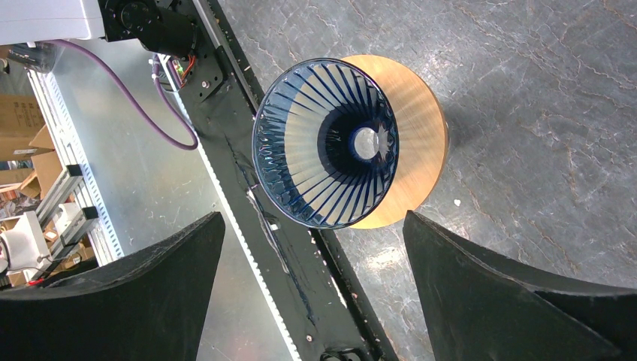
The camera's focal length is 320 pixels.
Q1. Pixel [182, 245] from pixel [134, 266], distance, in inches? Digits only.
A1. 0.7

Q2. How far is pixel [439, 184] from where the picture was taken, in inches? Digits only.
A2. 13.4

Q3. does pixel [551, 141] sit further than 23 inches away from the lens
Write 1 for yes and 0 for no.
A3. 0

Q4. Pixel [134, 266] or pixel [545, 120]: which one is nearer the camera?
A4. pixel [134, 266]

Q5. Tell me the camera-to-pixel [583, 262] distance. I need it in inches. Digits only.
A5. 11.2

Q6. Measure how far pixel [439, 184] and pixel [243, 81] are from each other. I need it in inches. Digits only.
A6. 12.1

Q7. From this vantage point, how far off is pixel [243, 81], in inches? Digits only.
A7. 18.4

